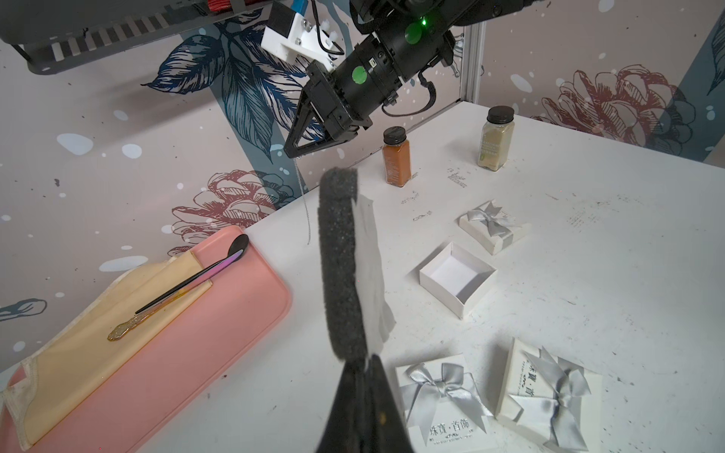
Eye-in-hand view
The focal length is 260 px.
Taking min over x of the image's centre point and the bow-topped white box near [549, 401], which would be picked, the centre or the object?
the centre

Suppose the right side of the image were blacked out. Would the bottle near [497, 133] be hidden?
yes

